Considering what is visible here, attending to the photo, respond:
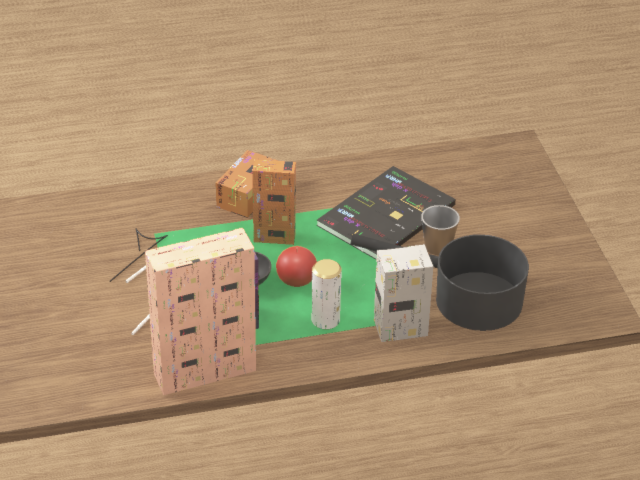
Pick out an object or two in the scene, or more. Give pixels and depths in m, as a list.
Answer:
- cup (439,227): 3.196 m
- can (326,294): 2.942 m

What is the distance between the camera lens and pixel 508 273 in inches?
121.98

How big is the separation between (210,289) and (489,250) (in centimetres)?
61.9

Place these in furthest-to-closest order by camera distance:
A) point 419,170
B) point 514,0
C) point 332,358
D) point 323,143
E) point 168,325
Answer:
point 514,0, point 323,143, point 419,170, point 332,358, point 168,325

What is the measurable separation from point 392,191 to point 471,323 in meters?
0.417

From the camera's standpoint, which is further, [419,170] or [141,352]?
[419,170]

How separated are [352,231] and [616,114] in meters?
1.872

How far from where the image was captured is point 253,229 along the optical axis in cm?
317.2

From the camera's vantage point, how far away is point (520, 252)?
9.974 feet

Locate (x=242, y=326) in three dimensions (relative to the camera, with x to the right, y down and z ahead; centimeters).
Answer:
(-13.6, 15.2, 283.5)

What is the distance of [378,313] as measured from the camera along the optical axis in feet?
9.755

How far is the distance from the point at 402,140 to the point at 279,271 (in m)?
1.728

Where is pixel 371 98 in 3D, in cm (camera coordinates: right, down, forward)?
(15.6, -42.9, 488.7)

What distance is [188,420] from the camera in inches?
151.61

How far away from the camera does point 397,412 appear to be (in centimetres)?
388.1

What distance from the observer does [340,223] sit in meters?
3.220

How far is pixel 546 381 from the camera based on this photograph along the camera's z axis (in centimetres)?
396.9

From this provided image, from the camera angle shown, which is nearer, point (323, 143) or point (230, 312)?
point (230, 312)
